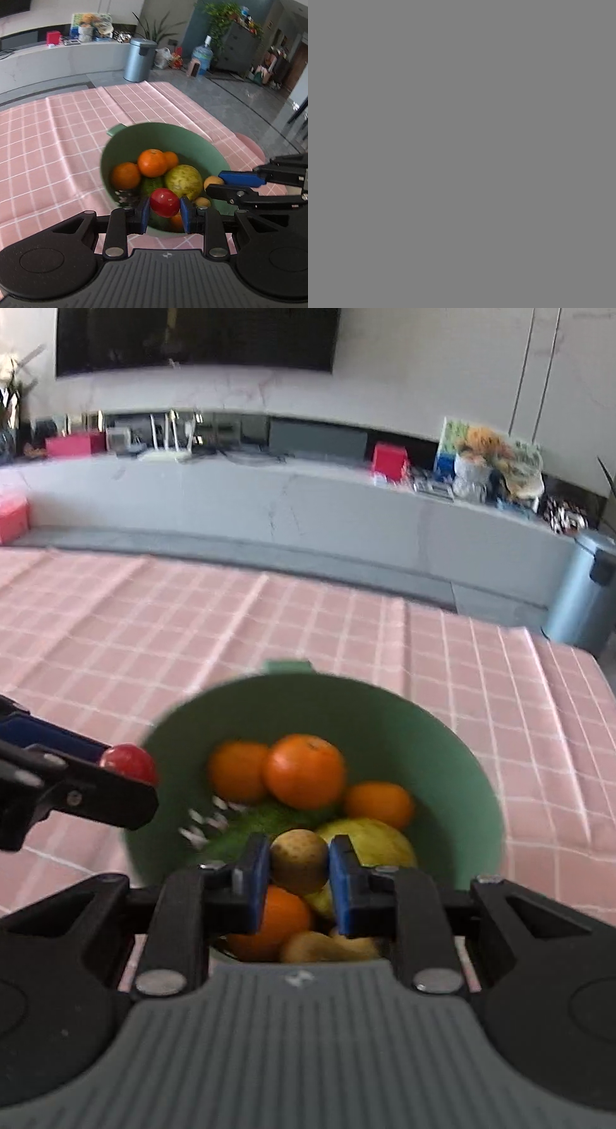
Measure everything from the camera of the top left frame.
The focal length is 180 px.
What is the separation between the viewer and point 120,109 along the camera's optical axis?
44.6 cm

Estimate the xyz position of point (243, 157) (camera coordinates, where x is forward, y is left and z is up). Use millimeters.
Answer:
(426, -234, -8)

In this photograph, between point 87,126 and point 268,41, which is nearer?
point 87,126

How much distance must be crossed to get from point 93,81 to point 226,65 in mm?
2205

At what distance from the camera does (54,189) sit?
0.255 m

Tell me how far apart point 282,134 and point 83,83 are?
215.6cm

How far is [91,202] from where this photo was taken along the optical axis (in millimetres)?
254

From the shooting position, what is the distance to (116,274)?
0.159 feet

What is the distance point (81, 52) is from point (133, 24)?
2.376 feet

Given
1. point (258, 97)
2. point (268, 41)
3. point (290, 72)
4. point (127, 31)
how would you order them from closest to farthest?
point (127, 31) < point (258, 97) < point (268, 41) < point (290, 72)

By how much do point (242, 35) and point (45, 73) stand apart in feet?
9.152

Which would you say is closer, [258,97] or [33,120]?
[33,120]

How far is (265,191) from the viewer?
35.6 cm

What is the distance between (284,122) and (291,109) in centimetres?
132.4

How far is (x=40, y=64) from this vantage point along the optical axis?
114.6 cm

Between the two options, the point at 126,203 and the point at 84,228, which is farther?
the point at 126,203

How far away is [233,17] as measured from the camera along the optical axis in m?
1.822

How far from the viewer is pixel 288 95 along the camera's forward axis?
3.591 m

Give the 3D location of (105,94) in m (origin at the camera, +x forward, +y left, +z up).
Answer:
(0.487, 0.142, 0.174)

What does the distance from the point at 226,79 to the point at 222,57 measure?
0.377 metres

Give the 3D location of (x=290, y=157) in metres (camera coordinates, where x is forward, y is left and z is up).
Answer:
(0.147, -0.144, -0.003)

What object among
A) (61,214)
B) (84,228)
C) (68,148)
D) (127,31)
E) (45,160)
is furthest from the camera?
(127,31)

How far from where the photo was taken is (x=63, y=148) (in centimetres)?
31.5
